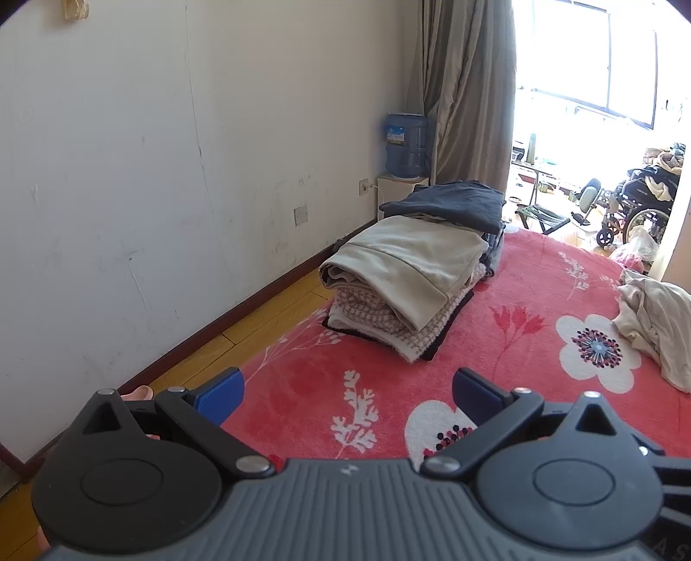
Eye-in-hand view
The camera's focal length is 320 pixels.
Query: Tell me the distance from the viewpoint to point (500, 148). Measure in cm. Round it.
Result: 159 cm or so.
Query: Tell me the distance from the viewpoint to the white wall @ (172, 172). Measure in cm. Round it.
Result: 92 cm or so.
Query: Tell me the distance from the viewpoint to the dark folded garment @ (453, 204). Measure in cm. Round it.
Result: 71 cm or so.
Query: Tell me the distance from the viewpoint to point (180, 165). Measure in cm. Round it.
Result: 94 cm or so.
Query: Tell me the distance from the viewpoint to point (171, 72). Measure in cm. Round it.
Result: 75 cm or so.
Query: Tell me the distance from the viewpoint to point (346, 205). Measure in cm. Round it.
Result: 175 cm or so.
